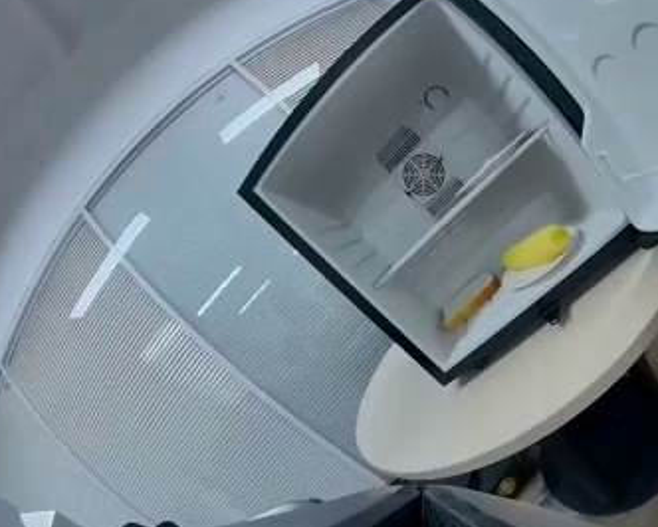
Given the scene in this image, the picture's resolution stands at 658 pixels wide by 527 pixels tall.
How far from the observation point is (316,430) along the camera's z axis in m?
1.33

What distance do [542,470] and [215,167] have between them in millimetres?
1934

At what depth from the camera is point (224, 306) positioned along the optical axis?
143.0 cm

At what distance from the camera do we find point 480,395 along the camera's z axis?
1.188 feet

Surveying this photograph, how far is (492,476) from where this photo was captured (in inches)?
29.61

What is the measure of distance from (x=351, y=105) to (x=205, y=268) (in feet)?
3.95

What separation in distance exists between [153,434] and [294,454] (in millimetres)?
757

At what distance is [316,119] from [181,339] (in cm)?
133.5

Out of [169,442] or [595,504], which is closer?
[595,504]

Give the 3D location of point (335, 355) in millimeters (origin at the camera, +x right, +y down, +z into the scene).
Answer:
(20, 423, 1367)

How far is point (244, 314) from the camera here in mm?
1419

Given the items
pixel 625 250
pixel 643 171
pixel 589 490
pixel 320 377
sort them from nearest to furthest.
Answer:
pixel 643 171 → pixel 625 250 → pixel 589 490 → pixel 320 377

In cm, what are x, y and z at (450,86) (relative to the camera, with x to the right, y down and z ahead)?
(19.7, -33.5, 50.4)

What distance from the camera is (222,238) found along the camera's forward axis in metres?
1.47

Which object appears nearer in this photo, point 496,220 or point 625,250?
point 625,250

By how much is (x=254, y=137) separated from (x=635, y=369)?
1840mm

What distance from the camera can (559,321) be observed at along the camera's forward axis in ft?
1.09

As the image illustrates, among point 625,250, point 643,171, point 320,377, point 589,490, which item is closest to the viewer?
point 643,171

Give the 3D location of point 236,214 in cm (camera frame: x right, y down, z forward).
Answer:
(-43.2, -23.2, 148.6)

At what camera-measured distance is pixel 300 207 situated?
1.712 ft

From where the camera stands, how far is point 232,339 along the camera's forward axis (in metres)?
1.41

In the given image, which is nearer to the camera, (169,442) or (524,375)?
(524,375)

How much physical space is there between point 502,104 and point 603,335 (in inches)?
14.87
